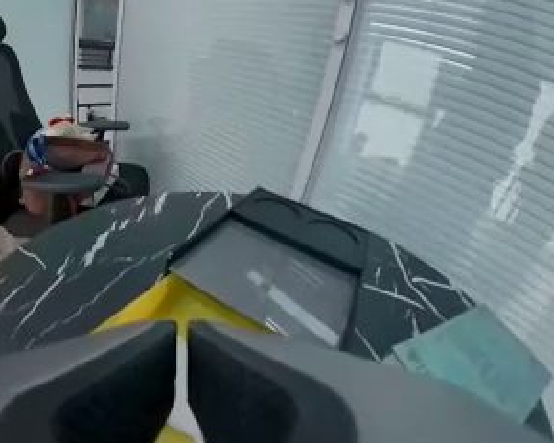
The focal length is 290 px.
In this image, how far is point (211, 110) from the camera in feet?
2.769

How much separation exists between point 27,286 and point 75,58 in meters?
2.014

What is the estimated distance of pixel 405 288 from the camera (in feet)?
1.628

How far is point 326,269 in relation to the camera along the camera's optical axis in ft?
1.249

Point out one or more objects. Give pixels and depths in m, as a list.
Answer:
- yellow box (150, 307): 0.287 m

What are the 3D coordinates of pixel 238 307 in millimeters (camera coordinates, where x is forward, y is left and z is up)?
(288, 35, -86)

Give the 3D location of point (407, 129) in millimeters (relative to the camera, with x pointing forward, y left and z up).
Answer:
(568, -265, 171)

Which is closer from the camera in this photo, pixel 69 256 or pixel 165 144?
pixel 69 256

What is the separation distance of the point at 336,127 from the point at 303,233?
1.114 ft

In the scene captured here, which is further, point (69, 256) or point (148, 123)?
point (148, 123)

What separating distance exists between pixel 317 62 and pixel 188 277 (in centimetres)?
56.5

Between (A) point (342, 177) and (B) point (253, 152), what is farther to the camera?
(B) point (253, 152)

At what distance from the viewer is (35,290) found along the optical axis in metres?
0.258

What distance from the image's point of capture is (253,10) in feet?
2.144

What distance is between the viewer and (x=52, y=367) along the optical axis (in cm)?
5.5

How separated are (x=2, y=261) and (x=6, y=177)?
1.873 feet

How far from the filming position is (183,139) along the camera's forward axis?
0.955 meters

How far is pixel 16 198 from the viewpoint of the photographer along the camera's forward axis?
654 millimetres
